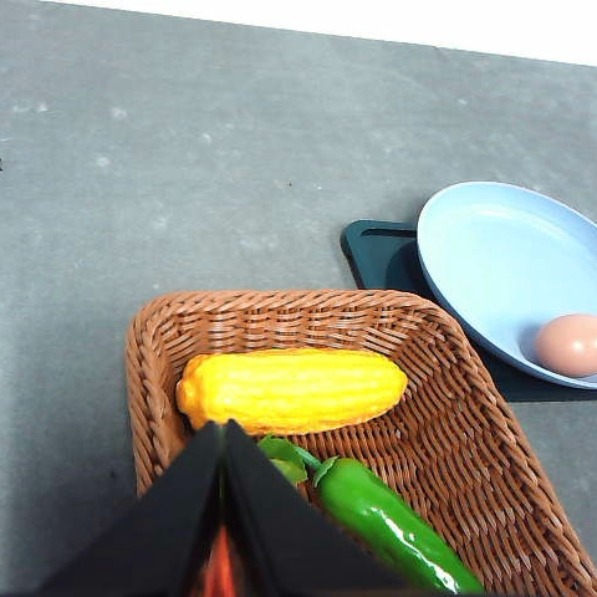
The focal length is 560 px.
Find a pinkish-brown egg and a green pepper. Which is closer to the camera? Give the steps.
Pinkish-brown egg: at (573, 345), depth ≈ 39.0 cm
Green pepper: at (393, 524), depth ≈ 27.1 cm
Depths: 27.1 < 39.0
Answer: green pepper
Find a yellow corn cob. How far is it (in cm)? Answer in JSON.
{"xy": [294, 389], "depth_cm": 29.1}
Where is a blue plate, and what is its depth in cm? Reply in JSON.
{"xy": [493, 255], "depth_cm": 48.6}
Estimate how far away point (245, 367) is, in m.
0.287
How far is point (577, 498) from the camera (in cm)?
35.1
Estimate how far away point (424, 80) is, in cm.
69.1
